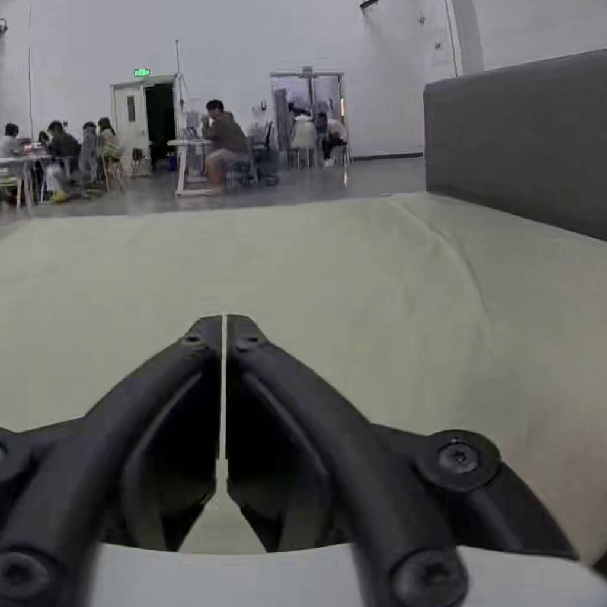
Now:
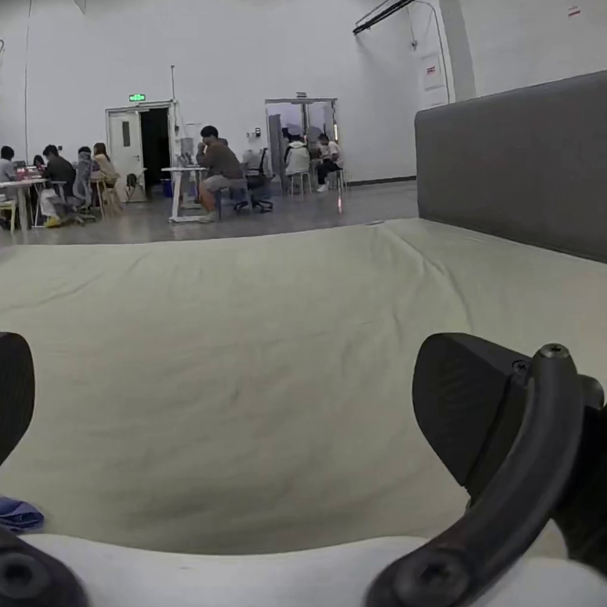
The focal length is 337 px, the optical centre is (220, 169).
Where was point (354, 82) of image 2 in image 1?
[361, 57]
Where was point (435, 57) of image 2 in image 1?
[443, 33]
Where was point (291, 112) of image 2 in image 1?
[298, 86]
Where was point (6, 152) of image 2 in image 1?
[11, 129]
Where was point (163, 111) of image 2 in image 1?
[168, 85]
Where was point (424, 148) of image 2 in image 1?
[431, 121]
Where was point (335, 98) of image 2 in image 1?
[341, 73]
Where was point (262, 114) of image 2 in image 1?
[268, 88]
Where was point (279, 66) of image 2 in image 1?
[285, 40]
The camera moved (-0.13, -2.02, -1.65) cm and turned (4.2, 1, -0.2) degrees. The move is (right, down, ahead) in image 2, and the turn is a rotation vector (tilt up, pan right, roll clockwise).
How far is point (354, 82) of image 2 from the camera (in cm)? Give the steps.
In image 1: (361, 57)
Lens distortion: too large to triangulate
Estimated depth ≈ 741.3 cm
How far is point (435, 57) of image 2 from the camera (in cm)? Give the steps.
In image 1: (443, 33)
Lens distortion: too large to triangulate
Estimated depth ≈ 668.1 cm
